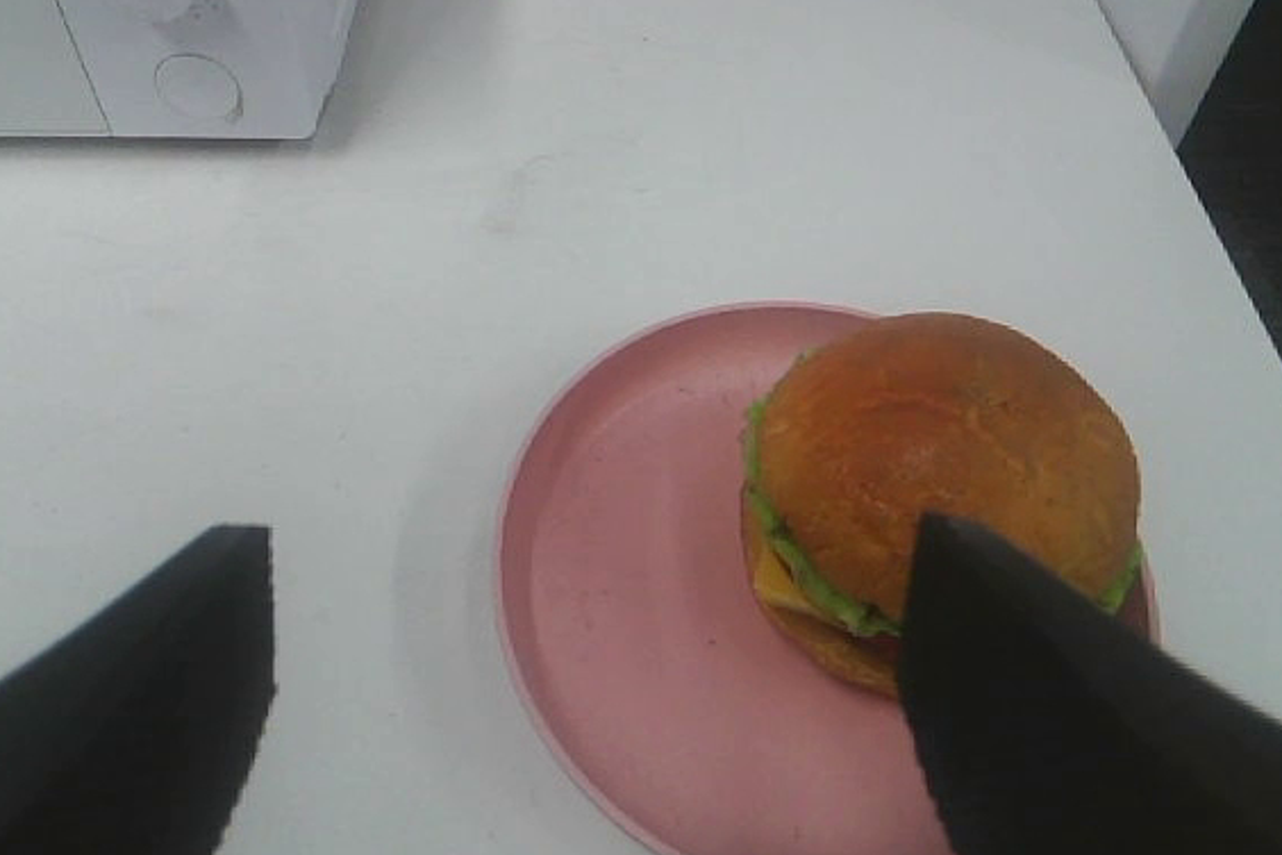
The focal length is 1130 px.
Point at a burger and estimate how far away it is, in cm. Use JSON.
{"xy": [942, 476], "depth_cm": 29.8}
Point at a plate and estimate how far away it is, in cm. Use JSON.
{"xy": [635, 583], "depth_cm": 37.9}
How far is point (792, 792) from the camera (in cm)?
33.7
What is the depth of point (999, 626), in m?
0.10
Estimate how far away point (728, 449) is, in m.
0.41
